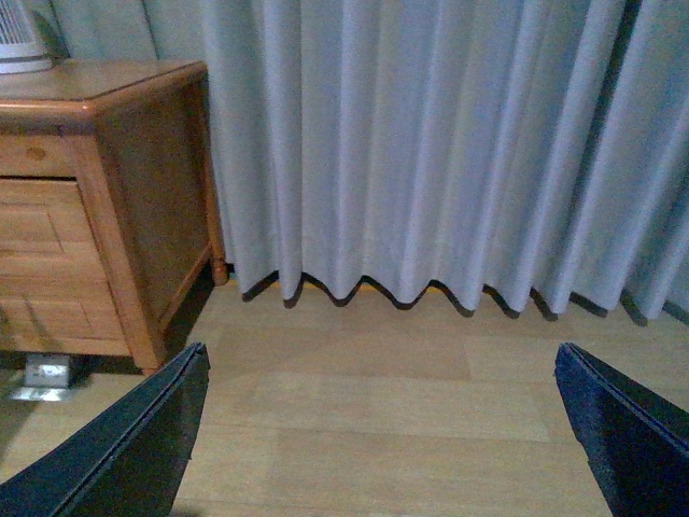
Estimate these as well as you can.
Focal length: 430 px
Q: Estimate the camera's range to the nightstand at (98, 183).
A: About 514 mm
Q: Please report the distance between the lens and the spot at pixel (198, 210).
A: About 837 mm
Q: I want to know how far the spot at pixel (290, 217) is from the camera.
A: About 873 mm
Q: Say how far the spot at pixel (270, 69) is from the spot at pixel (44, 22).
A: About 404 mm
